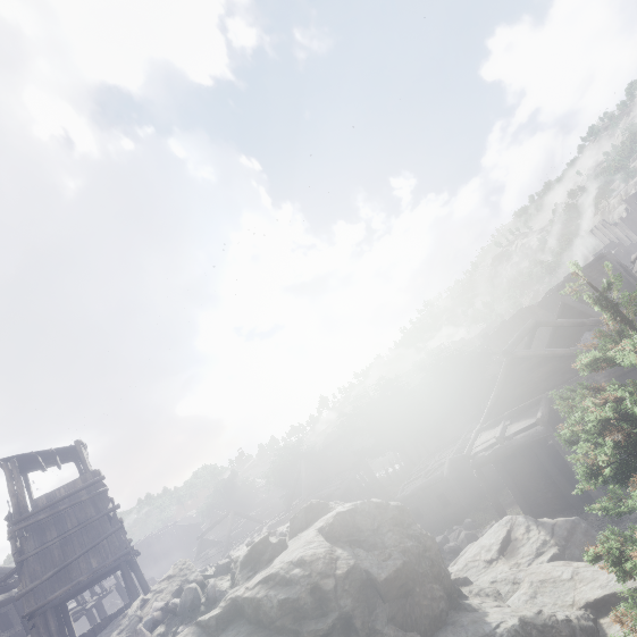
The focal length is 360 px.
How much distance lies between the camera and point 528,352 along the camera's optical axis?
17.4 meters

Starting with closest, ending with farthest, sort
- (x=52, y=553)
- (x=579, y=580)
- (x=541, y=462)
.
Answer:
(x=579, y=580) → (x=52, y=553) → (x=541, y=462)

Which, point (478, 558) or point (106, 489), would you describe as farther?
point (106, 489)

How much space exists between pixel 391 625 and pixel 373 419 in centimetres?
3687

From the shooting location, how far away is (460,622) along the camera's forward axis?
334 inches

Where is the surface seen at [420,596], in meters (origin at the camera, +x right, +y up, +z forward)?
(2.62, -7.08, 9.00)

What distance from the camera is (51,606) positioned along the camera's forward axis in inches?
556

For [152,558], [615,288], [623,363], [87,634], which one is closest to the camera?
[623,363]

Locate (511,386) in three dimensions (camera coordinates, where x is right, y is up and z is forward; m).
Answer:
(10.11, -3.61, 18.45)

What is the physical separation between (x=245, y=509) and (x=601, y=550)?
7461 cm

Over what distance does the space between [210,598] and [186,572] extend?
4493 millimetres

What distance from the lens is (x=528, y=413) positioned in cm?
1735

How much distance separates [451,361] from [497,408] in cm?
2086

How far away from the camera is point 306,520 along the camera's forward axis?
11.4m

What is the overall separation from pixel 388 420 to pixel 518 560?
26.7m

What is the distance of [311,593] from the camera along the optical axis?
7805mm

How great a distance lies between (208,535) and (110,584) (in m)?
16.5

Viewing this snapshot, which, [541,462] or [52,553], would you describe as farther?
[541,462]

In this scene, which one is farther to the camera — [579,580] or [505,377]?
[505,377]

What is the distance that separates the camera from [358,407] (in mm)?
44663

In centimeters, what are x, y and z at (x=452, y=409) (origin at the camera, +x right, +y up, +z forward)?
(1482, -1009, 3910)

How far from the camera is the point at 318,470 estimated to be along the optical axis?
37903 millimetres

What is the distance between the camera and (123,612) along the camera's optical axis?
14631mm
